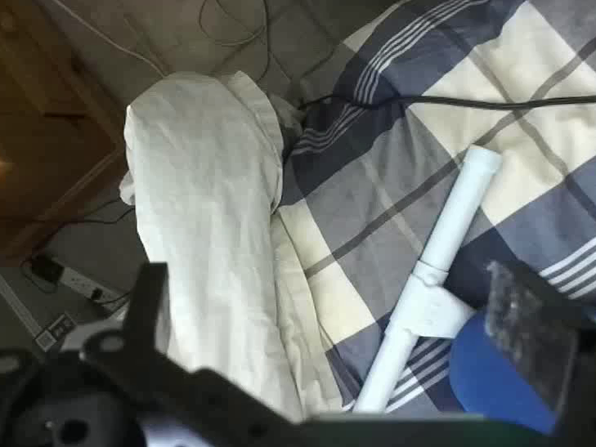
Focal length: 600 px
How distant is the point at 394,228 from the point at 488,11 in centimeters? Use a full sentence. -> The segment joining the point at 488,11 and the point at 394,228 has a length of 22.7 cm.
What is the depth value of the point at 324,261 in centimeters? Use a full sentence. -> The distance between the lens and the point at 324,261 is 63.2 cm.
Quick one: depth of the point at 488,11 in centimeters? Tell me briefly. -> The depth of the point at 488,11 is 60.5 cm.
